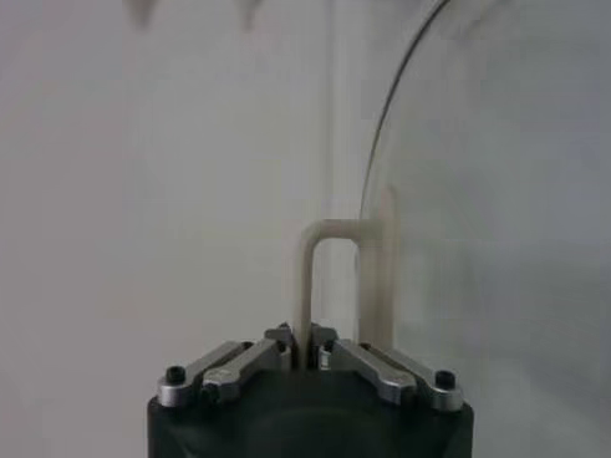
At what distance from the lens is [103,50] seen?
517mm

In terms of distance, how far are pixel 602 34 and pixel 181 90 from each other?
18.86 inches

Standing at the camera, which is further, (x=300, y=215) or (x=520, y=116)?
(x=300, y=215)

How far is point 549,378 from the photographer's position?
18.2 cm

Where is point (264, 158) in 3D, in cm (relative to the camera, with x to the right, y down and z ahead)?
(-5.6, -9.5, 55.0)

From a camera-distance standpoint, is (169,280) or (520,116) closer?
(520,116)

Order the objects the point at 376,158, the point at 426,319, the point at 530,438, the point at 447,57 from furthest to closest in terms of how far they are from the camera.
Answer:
the point at 376,158 > the point at 426,319 > the point at 447,57 > the point at 530,438

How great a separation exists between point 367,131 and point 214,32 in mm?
282

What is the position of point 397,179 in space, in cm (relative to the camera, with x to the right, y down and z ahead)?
(7.4, -4.0, 33.7)

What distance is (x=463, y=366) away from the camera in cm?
24.5

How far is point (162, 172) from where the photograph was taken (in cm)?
52.7

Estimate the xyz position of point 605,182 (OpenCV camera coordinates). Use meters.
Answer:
(0.111, -0.017, 0.156)

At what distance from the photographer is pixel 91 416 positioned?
1.662ft

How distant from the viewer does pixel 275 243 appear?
55.1 centimetres

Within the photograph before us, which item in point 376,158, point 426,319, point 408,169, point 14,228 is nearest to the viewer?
point 426,319

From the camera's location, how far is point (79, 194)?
1.668 ft

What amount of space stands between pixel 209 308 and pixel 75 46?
381 millimetres

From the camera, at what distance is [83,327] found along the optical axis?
1.663 feet

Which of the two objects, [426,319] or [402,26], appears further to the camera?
[402,26]

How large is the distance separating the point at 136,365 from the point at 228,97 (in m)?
0.372

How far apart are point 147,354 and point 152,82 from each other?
355 mm

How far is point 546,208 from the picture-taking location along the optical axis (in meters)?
0.184

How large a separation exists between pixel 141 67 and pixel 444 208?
44.6 cm
